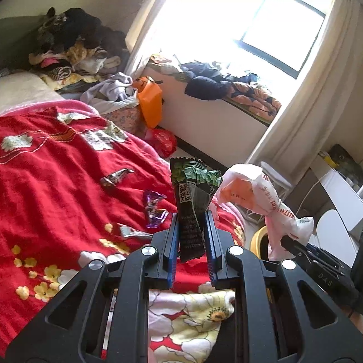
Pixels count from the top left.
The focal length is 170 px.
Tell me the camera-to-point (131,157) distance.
41.9 cm
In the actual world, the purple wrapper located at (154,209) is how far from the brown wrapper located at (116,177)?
9.8 cm
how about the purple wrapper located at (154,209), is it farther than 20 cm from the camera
yes
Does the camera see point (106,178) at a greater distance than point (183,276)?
yes
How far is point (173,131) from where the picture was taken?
170.1 cm
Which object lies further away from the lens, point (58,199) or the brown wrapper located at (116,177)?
the brown wrapper located at (116,177)
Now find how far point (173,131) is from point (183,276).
160.2 cm
